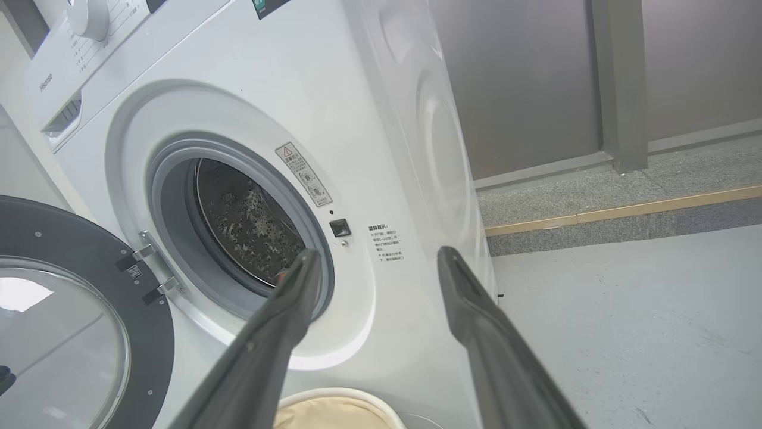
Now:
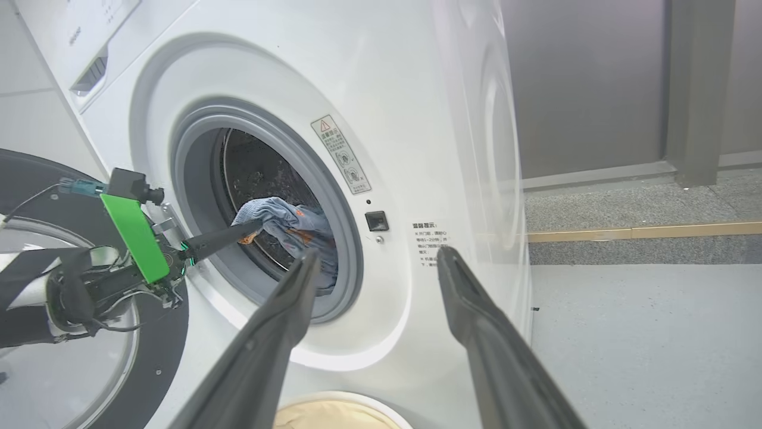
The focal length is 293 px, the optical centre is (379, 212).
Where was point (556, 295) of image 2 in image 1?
[518, 281]
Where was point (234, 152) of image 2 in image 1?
[206, 178]
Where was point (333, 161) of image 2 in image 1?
[297, 180]
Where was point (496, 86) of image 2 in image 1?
[434, 104]
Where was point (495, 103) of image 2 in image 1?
[434, 119]
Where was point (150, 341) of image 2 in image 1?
[142, 361]
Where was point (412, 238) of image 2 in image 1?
[369, 239]
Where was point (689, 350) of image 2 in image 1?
[632, 316]
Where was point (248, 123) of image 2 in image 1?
[219, 152]
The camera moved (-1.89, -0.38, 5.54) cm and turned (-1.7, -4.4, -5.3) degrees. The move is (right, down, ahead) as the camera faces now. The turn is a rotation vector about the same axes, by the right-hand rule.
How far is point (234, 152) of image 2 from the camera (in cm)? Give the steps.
Match in image 1: (206, 178)
Lens distortion: small
Without the rotation = (206, 178) rotated by (1.7, 4.4, 5.3) degrees = (238, 156)
Shift in x = 238 - 234 = 4 px, too small to triangulate
Depth by eye ≈ 51.9 cm
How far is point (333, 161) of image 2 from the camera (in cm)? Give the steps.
Match in image 1: (297, 180)
Lens distortion: small
Without the rotation = (297, 180) rotated by (1.7, 4.4, 5.3) degrees = (324, 166)
Shift in x = 324 - 333 = -9 px, too small to triangulate
Depth by eye ≈ 30.0 cm
